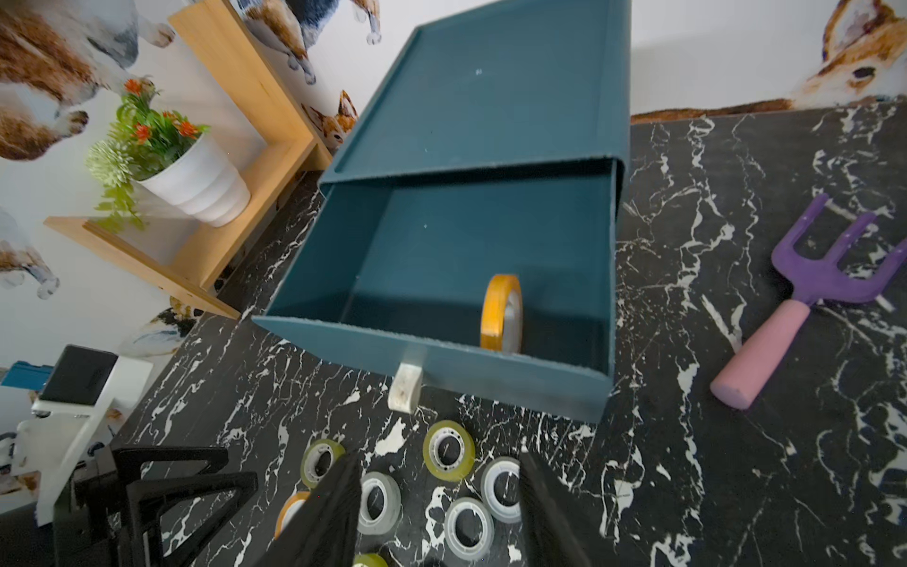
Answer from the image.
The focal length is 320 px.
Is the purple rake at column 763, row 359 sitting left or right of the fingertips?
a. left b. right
b
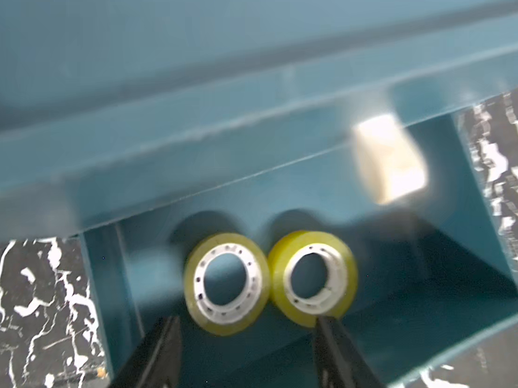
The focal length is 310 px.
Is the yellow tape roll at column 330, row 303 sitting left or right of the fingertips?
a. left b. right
b
